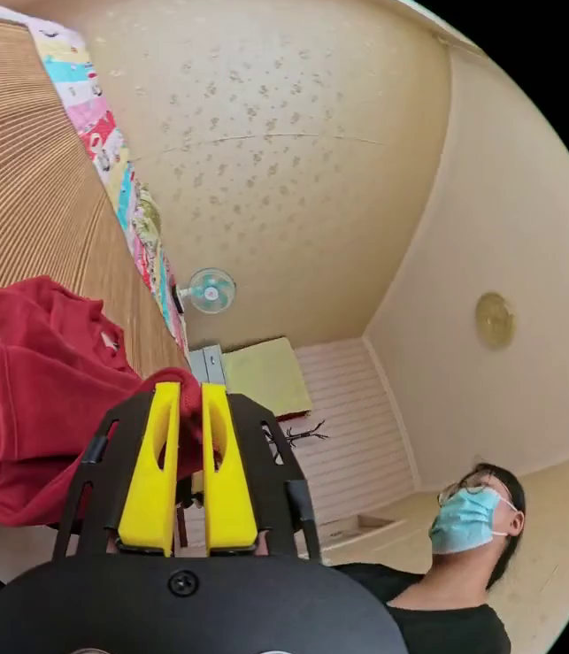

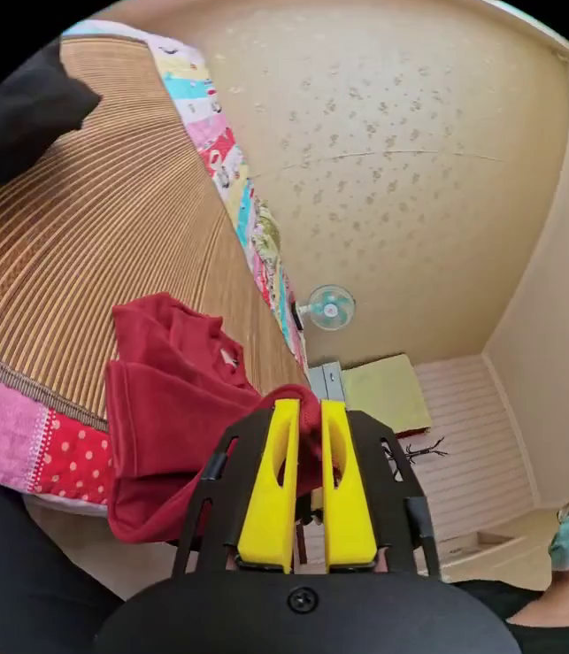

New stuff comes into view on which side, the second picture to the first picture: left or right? right
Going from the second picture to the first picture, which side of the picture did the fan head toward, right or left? left
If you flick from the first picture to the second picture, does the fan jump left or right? right
